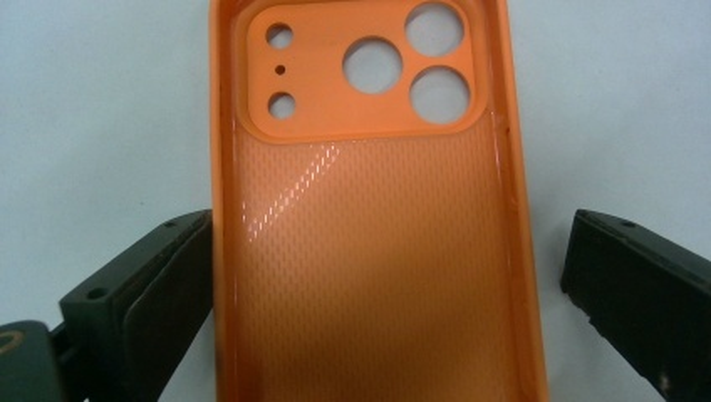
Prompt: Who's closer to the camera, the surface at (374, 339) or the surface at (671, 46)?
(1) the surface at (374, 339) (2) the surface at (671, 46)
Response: (1)

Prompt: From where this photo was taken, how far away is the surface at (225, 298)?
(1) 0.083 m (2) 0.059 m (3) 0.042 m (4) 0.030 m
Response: (1)

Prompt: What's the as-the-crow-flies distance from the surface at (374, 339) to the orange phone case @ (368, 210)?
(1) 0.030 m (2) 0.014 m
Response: (1)

